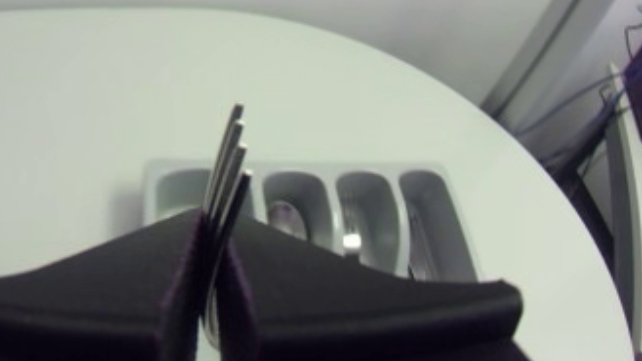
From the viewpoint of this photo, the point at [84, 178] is 14.1 inches away.
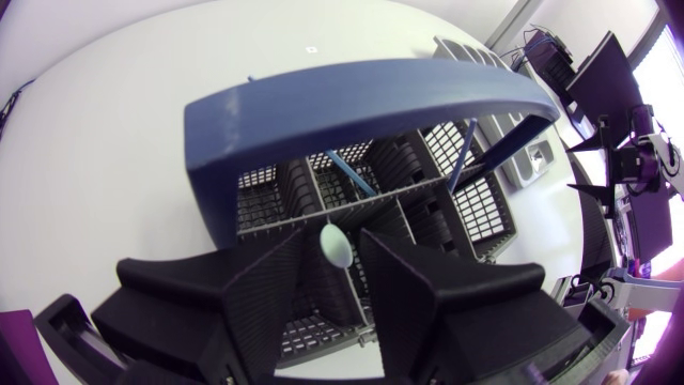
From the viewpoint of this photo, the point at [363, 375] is 7.3 inches away.
